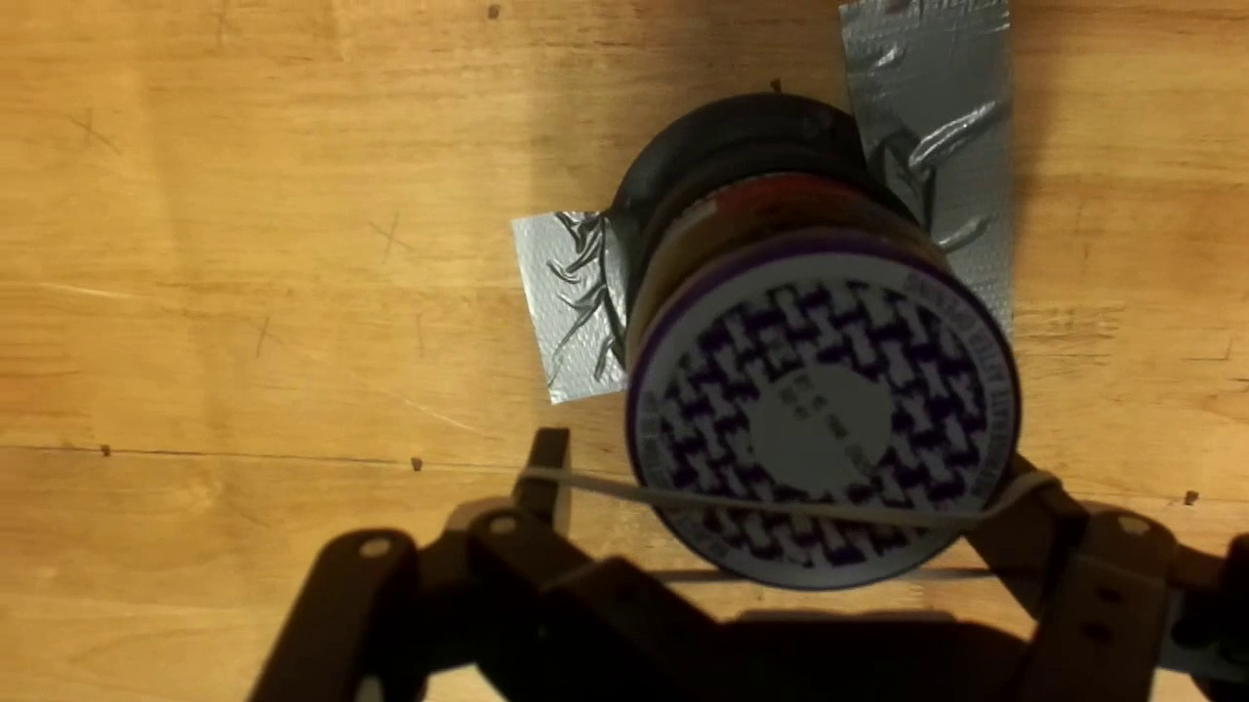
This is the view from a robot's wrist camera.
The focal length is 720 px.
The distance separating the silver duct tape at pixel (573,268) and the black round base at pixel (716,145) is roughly 7 cm.
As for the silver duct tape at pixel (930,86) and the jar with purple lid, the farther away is the silver duct tape.
